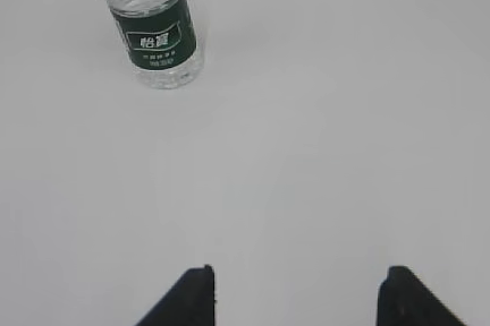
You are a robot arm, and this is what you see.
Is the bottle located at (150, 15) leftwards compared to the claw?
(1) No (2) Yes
(2)
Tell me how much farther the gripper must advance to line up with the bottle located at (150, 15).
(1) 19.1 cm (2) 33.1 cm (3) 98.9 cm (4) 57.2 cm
(2)
